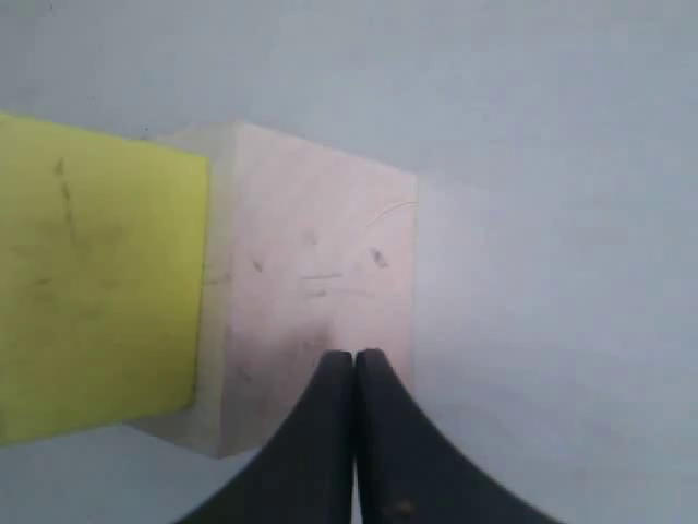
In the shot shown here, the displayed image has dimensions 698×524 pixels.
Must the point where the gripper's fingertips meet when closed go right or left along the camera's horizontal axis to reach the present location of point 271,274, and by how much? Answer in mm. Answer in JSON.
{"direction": "left", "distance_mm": 21}

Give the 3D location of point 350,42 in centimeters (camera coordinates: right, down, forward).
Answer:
(0.1, -7.8, 21.3)

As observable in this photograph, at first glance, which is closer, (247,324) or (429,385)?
(247,324)

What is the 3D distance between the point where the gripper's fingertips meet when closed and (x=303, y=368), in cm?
2.6

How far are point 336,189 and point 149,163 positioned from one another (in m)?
0.052

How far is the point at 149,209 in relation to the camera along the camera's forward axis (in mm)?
119

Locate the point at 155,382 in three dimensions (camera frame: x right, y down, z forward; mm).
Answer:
(-43, 32, 121)

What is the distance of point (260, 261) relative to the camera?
0.431 ft

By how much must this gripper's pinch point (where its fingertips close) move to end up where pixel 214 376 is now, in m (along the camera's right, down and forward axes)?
(-0.032, -0.002, 0.005)

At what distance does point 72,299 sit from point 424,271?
10.9 centimetres

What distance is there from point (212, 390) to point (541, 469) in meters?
0.094

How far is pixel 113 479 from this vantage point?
0.988ft

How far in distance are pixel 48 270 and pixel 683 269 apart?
0.143 meters

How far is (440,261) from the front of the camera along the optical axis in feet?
0.582

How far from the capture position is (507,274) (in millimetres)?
162

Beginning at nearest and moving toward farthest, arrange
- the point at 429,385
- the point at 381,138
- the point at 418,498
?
the point at 418,498, the point at 429,385, the point at 381,138

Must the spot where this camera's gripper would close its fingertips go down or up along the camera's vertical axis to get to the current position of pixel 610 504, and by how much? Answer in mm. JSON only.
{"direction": "down", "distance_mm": 34}

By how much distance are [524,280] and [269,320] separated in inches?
2.99

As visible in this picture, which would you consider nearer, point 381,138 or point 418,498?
point 418,498

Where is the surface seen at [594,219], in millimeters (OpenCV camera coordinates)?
(68, -5, 148)

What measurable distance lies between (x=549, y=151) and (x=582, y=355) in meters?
0.058

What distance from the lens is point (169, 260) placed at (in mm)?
123

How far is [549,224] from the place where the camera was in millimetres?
156

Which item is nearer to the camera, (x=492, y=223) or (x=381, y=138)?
(x=492, y=223)

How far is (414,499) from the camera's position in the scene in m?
0.065

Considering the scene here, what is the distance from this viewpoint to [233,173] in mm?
127

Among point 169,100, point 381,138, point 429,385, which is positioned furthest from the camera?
point 169,100
